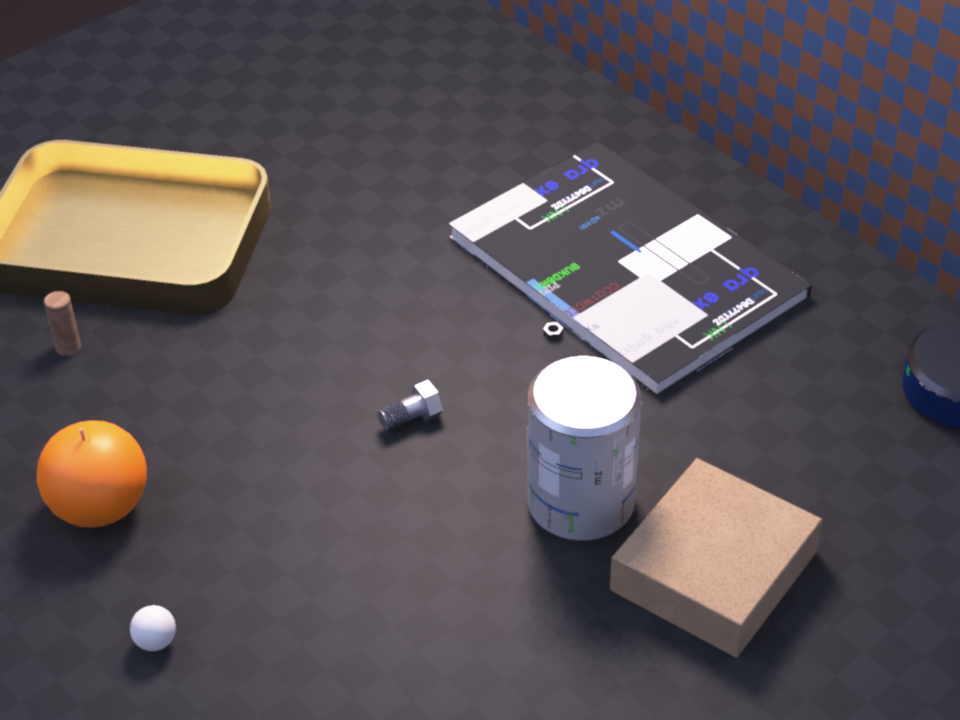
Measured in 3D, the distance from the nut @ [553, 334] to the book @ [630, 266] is 0.3 feet.
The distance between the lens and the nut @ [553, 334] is 4.4 feet.
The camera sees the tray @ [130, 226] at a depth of 4.8 feet.
